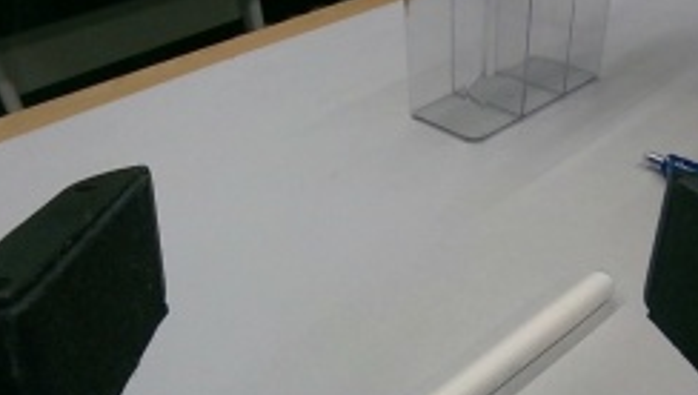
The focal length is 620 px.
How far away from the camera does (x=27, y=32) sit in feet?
5.477

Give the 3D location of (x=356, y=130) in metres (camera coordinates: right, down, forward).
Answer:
(0.005, -0.043, 0.400)

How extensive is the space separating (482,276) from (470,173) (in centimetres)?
8.5

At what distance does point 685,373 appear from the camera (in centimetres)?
21.8

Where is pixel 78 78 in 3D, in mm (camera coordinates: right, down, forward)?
(-777, -340, 1817)

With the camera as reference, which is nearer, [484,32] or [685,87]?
[484,32]

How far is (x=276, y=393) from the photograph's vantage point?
0.760 feet

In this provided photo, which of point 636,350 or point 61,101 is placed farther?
point 61,101

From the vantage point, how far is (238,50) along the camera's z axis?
60.5cm

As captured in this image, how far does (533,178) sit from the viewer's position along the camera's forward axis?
1.091ft

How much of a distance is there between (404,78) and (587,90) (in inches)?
5.03

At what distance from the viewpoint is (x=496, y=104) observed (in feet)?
1.232

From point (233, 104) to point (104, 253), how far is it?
0.381 metres

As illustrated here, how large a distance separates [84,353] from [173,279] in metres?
0.224

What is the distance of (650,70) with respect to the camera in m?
0.426

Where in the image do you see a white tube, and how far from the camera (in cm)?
(470,393), 21.2 cm

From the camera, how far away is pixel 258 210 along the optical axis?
1.103 feet

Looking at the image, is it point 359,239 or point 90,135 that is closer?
point 359,239
